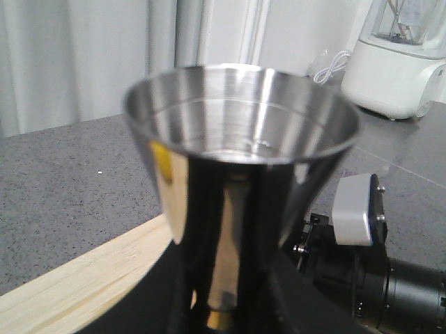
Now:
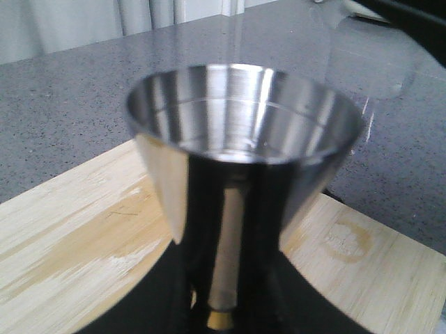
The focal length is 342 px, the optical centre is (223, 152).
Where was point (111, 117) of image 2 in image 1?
[137, 190]
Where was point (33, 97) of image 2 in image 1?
[73, 164]
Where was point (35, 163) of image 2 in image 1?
[76, 230]
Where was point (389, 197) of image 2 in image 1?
hidden
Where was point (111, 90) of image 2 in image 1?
[137, 163]
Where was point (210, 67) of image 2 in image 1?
moved
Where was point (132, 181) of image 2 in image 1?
[158, 256]
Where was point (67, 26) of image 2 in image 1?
[103, 99]
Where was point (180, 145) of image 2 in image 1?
moved
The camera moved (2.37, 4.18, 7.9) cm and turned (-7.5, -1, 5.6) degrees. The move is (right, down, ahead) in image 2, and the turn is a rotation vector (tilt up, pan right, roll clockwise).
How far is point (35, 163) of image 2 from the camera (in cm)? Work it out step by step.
Same point in image 1: (76, 230)
Lens distortion: small
Corrected for the turn = (76, 230) rotated by (7.5, 1, -5.6) degrees = (92, 197)
Disparity in x = 92 - 35 = 57 px
Pixels from centre = 92 - 223 = -131 px
Depth = (focal length * move right - pixels from centre * move ahead) / disparity = (342 * 2.37 - (-131) * 7.9) / 57 = (810.54 - (-1034.9)) / 57 = 1845.44 / 57 = 32.4 cm
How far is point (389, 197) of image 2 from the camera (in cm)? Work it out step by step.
Same point in image 1: hidden, so can't triangulate
Estimated depth: about 31.6 cm
